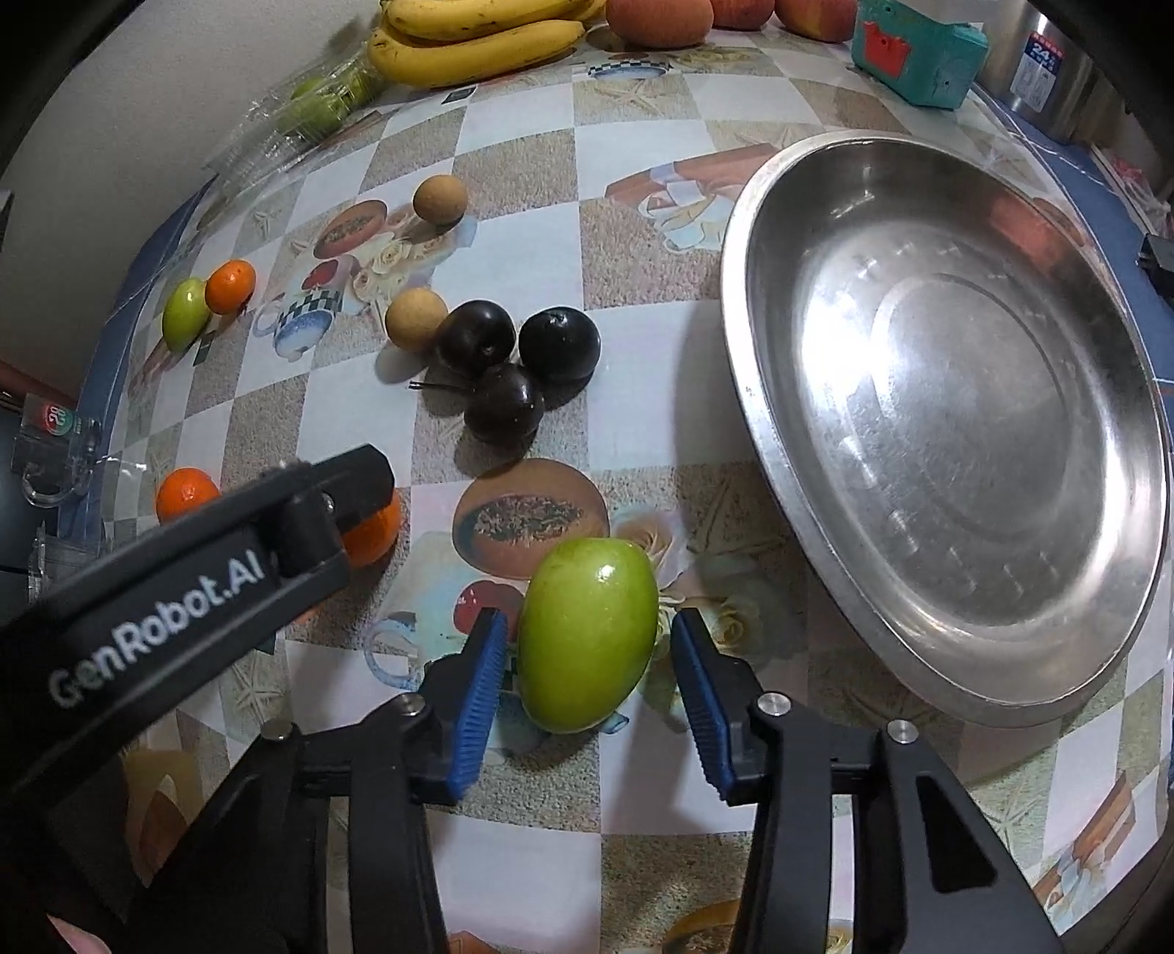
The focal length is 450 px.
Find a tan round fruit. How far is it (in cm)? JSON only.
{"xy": [413, 316], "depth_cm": 14.6}
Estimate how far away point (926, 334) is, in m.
0.13
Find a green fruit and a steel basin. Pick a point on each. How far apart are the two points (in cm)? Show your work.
Green fruit: pixel (593, 601), depth ≈ 10.5 cm
Steel basin: pixel (952, 405), depth ≈ 12.2 cm
Gap across the image ≈ 14.7 cm
Depth gap = 12.2 - 10.5 = 1.7 cm
Total distance = √(gap across the image² + depth gap²) = √(14.7² + 1.7²) = 14.8 cm
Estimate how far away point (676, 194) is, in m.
0.15
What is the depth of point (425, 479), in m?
0.16
